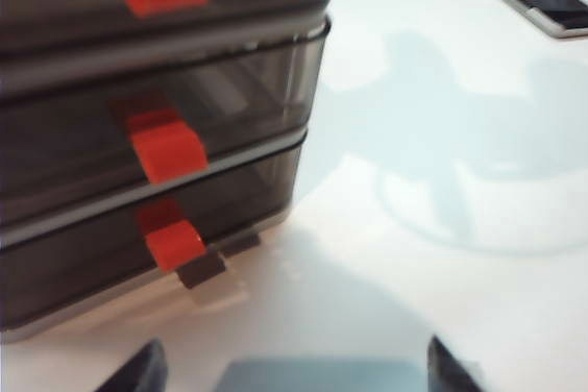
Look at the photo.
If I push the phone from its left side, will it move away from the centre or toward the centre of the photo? away from the centre
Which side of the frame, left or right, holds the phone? right
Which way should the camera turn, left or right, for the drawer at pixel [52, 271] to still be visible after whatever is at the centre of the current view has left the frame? left
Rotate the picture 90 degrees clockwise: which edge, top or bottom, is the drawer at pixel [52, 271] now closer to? top
